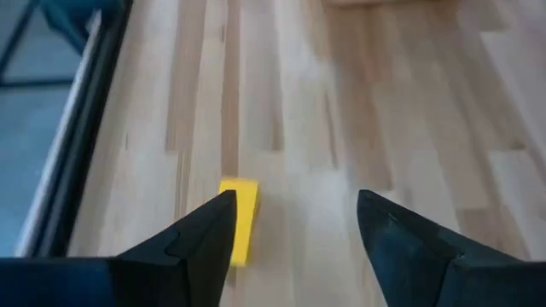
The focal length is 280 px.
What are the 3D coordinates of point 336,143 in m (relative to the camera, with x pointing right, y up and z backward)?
(0.056, 0.011, -0.252)

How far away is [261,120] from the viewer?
0.875 feet

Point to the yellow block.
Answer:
(241, 217)

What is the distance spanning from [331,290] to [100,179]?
0.723 feet

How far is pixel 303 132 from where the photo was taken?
259mm

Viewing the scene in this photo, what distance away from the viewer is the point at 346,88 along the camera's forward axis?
27.7cm

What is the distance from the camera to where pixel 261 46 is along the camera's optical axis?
12.07 inches

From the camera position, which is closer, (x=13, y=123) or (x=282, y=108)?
(x=282, y=108)

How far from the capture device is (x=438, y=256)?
62 mm

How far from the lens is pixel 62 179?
234 mm

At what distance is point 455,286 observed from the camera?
0.188ft

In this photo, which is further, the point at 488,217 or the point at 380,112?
the point at 380,112

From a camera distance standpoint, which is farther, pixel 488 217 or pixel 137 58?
pixel 137 58

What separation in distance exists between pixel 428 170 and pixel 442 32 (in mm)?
168

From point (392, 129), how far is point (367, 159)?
41mm

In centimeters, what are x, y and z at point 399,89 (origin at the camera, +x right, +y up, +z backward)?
(12.3, 6.5, -27.2)

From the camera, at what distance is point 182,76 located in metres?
0.295

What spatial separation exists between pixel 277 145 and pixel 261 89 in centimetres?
6.6
